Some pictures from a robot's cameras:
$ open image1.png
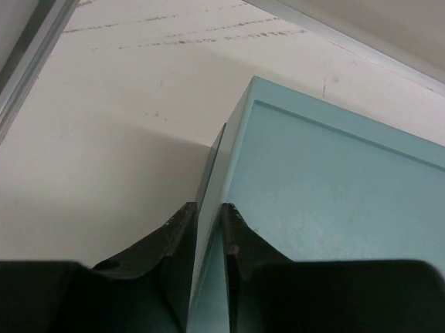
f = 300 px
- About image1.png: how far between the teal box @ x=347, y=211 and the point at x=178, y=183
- Straight line: 18.3 centimeters.
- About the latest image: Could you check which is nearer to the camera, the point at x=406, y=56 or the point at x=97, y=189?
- Looks like the point at x=97, y=189.
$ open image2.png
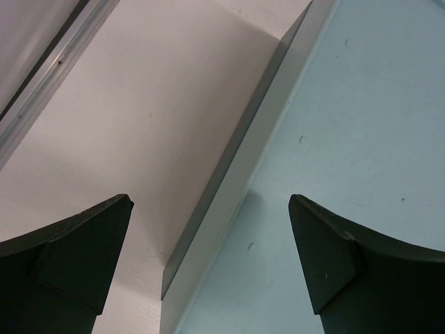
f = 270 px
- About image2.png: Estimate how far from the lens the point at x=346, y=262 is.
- 8.5 centimeters.
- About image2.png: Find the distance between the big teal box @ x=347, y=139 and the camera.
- 19.2 centimeters.
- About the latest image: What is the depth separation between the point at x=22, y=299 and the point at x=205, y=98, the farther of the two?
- It's 27.0 centimeters deeper.
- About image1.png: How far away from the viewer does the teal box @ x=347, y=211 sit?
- Around 17.5 centimeters.
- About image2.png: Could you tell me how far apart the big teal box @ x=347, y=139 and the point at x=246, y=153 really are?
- Close to 7.6 centimeters.
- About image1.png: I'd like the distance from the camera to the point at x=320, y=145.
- Depth: 17.9 centimeters.
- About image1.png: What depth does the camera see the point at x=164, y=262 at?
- Its depth is about 7.6 centimeters.
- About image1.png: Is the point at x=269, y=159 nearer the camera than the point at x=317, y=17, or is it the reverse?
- The point at x=269, y=159, I think.
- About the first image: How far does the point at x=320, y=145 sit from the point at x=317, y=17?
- 27.5 centimeters
